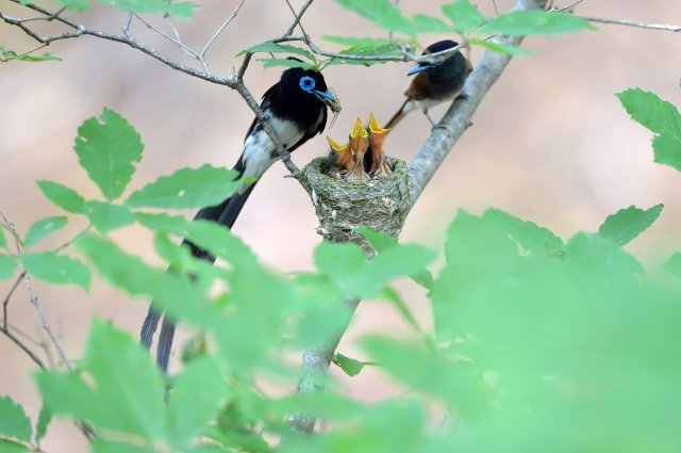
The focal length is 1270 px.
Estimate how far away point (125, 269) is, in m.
0.445
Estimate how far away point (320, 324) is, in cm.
43.1
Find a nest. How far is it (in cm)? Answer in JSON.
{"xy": [358, 201], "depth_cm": 92.3}
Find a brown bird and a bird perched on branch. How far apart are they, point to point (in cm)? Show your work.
Brown bird: at (434, 82), depth ≈ 112.1 cm
Bird perched on branch: at (255, 159), depth ≈ 103.7 cm
Offset in the image plane ≈ 16.8 cm
Depth offset = 112.1 - 103.7 = 8.4 cm
Distance = √(offset in the image plane² + depth offset²) = √(16.8² + 8.4²) = 18.8 cm
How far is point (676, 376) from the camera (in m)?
0.415
